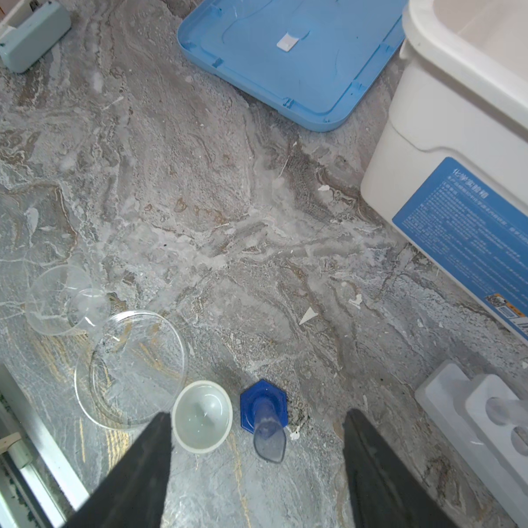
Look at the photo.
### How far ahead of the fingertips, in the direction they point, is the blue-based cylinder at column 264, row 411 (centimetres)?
Looks like 9.2 cm.

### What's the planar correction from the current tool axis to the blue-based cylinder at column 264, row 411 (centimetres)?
In the tool frame, pointing the fingers straight at the blue-based cylinder at column 264, row 411 calls for a shift of 0.7 cm to the right and 11.3 cm down.

